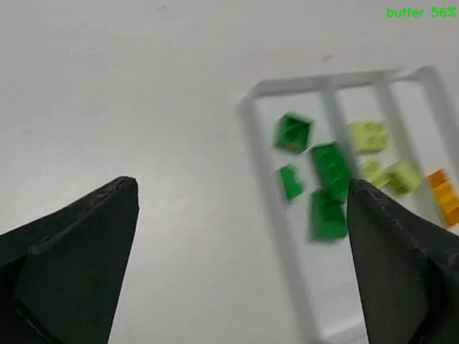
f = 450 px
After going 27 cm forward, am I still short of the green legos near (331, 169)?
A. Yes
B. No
B. No

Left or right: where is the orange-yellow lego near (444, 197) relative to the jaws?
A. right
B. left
A. right

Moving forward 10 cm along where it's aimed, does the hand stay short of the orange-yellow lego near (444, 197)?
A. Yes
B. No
A. Yes

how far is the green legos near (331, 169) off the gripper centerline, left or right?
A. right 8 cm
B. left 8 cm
A. right 8 cm

